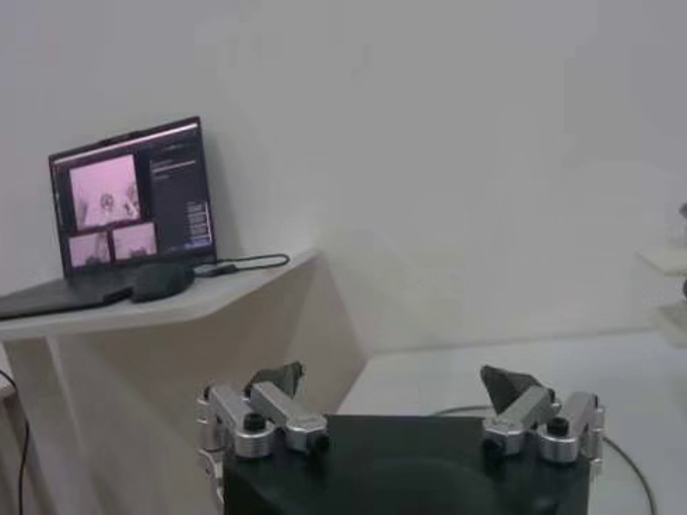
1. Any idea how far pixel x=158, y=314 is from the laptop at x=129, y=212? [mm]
~437 millimetres
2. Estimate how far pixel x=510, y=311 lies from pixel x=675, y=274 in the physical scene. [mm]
About 389 millimetres, straight-line.
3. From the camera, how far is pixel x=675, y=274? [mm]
Maybe 334 millimetres.
